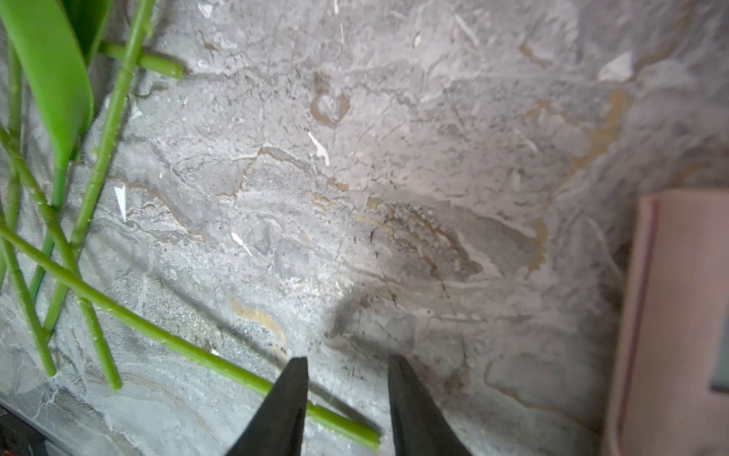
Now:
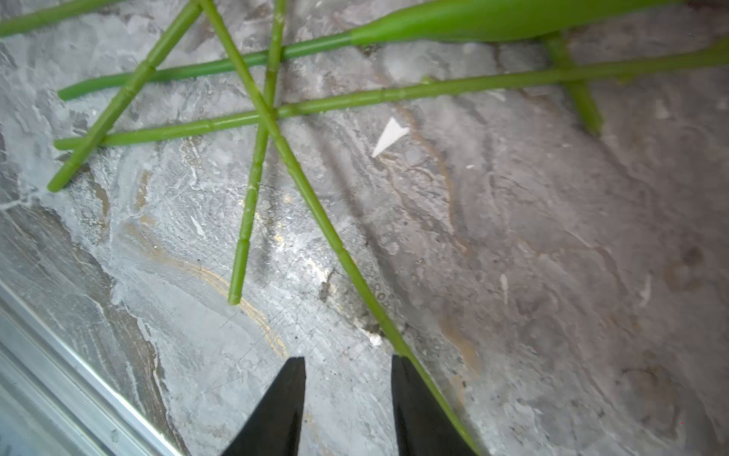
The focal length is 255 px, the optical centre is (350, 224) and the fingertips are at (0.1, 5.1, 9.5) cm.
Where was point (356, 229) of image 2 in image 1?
[151, 278]
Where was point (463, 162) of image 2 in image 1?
[156, 176]
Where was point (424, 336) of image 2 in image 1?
[233, 327]
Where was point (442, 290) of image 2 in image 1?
[214, 280]
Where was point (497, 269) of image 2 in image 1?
[226, 233]
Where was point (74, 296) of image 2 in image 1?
[98, 438]
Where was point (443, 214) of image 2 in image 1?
[174, 223]
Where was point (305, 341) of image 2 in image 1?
[187, 387]
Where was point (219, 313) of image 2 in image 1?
[145, 399]
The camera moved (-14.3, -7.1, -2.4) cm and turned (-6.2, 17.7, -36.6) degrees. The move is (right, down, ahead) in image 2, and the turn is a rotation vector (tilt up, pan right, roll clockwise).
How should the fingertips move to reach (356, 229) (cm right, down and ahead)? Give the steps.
In image 1: (151, 278)
Lens distortion: small
With the camera's turn undone = (151, 278) rotated by (6.2, -17.7, 36.6) degrees = (-2, 54)
Shift in x = -2 - 356 = -358 px
Pixels from centre = -2 - 350 = -352 px
Depth = (focal length * move right - pixels from centre * move ahead) / shift = (255 * (-14.3) - (-352) * (-2.4)) / (-358) = (-3646.5 - 844.8) / (-358) = -4491.3 / (-358) = 12.5 cm
Right of the camera = (x - centre x) * depth / focal length = (356 - 350) * 12.5 / 255 = 0.3 cm
Down from the camera = (y - centre y) * depth / focal length = (229 - 224) * 12.5 / 255 = 0.2 cm
From the fingertips = (right, down, depth) - fingertips = (0.3, 0.2, 12.5) - (0.1, 5.1, 9.5) = (0.2, -4.9, 3.0) cm
Is that point where the fingertips would close? no
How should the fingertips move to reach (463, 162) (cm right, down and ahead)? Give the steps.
In image 1: (156, 176)
Lens distortion: small
With the camera's turn undone = (156, 176) rotated by (6.2, -17.7, 36.6) degrees = (93, -56)
Shift in x = 93 - 463 = -370 px
Pixels from centre = 93 - 350 = -257 px
Depth = (focal length * move right - pixels from centre * move ahead) / shift = (255 * (-14.3) - (-257) * (-2.4)) / (-370) = (-3646.5 - 616.8) / (-370) = -4263.3 / (-370) = 11.5 cm
Right of the camera: about 5.1 cm
Down from the camera: about -2.6 cm
From the fingertips = (right, down, depth) - fingertips = (5.1, -2.6, 11.5) - (0.1, 5.1, 9.5) = (5.0, -7.7, 2.0) cm
Is that point where the fingertips would close? no
